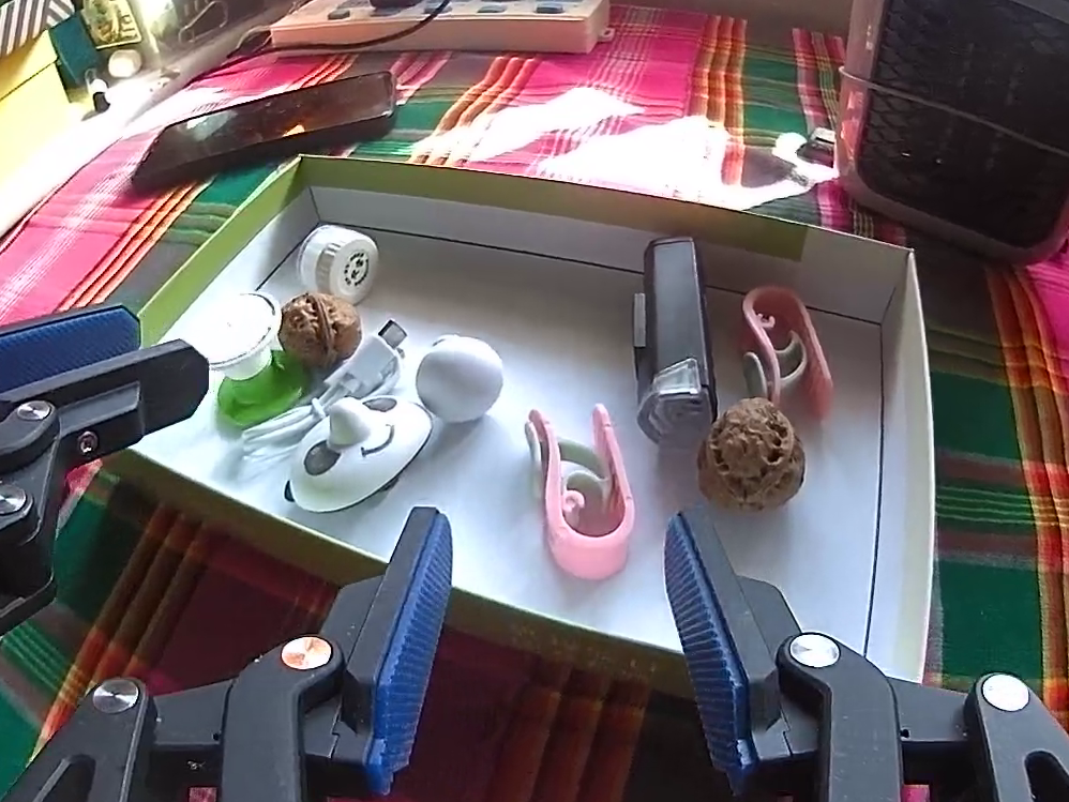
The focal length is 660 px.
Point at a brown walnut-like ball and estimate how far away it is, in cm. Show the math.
Location: (750, 456)
Endpoints: (751, 398), (751, 510)
Apparent size = 510 − 398 = 112 px
Actual size ≈ 2.9 cm
Distance from the camera = focal length × actual size ÷ apparent size = 660 × 2.9 ÷ 112 = 17.1 cm
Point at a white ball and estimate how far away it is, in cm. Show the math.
Location: (458, 379)
Endpoints: (429, 351), (491, 405)
Apparent size = √((491 − 429)² + (405 − 351)²) = 82 px
Actual size ≈ 2.4 cm
Distance from the camera = focal length × actual size ÷ apparent size = 660 × 2.4 ÷ 82 = 19.3 cm
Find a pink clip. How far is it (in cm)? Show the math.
Location: (589, 504)
Endpoints: (542, 499), (628, 483)
Apparent size = √((628 − 542)² + (499 − 483)²) = 87 px
Actual size ≈ 2.2 cm
Distance from the camera = focal length × actual size ÷ apparent size = 660 × 2.2 ÷ 87 = 16.7 cm
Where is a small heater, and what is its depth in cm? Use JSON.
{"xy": [982, 74], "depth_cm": 19.4}
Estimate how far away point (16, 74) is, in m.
0.35
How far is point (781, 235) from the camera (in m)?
0.21
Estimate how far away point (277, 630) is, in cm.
15.8
